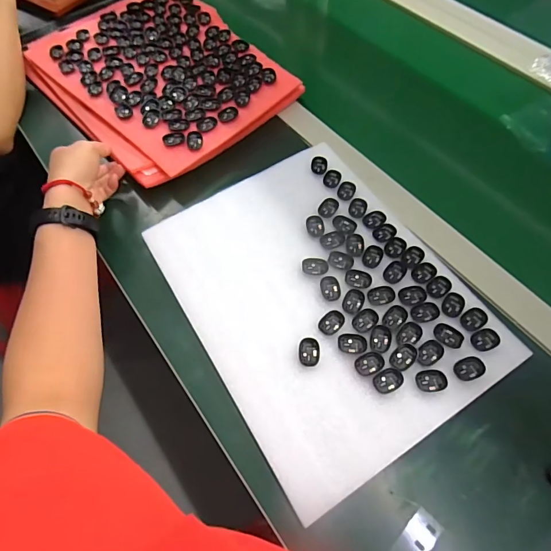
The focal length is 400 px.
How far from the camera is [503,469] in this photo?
343 mm

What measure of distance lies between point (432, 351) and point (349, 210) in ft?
0.595

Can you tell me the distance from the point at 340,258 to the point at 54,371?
0.293 metres

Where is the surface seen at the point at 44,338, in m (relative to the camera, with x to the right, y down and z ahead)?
(-0.202, 0.055, 0.346)

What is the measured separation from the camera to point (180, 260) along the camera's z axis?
442 mm

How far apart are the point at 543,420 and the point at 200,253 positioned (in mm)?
371

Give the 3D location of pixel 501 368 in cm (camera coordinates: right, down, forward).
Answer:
(21.0, 8.6, 36.7)

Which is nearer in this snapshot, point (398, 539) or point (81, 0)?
point (398, 539)

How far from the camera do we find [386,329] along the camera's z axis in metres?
0.389

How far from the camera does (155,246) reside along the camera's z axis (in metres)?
0.453

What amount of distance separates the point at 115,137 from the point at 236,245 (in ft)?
0.738

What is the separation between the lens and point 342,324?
39.3 centimetres

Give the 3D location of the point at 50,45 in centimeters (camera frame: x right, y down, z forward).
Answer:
(-34.1, -34.9, 60.2)

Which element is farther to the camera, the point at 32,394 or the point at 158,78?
the point at 158,78

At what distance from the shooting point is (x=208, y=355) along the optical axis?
0.388m

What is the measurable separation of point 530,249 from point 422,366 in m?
0.682

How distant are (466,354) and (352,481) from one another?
0.514 ft

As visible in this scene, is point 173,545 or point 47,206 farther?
point 47,206

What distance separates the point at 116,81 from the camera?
54.9 cm

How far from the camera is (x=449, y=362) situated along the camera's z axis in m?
0.369

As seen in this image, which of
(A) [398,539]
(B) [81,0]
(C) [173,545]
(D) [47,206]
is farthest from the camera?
(B) [81,0]

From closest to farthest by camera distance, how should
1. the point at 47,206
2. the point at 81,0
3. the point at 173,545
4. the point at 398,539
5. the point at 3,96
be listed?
1. the point at 173,545
2. the point at 398,539
3. the point at 47,206
4. the point at 3,96
5. the point at 81,0

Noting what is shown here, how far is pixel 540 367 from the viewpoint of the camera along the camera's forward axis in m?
0.371
